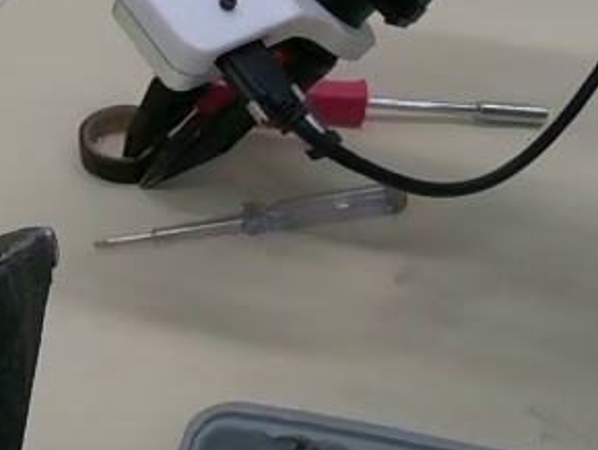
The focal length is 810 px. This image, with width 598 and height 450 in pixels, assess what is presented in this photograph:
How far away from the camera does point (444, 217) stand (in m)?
0.352

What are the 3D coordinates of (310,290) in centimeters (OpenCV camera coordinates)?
(0.5, 2.5, 32.3)

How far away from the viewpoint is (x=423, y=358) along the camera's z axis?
11.79 inches

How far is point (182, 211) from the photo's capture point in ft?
1.156

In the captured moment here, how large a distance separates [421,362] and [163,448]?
0.096 m

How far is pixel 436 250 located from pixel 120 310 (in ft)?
0.426

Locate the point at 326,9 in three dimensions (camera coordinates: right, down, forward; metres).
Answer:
(0.010, -0.077, 0.286)

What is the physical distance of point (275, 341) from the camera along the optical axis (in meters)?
0.304

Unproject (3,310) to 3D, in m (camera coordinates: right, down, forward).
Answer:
(-0.030, 0.009, 0.082)

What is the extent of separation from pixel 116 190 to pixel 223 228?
5.6cm

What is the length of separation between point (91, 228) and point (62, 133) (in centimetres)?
7.1

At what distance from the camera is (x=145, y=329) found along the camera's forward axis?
0.306 m

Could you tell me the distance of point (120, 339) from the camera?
0.992 ft

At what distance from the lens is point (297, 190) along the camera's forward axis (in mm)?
363

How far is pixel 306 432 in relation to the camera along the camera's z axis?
257mm

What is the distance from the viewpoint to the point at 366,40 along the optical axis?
1.007 feet
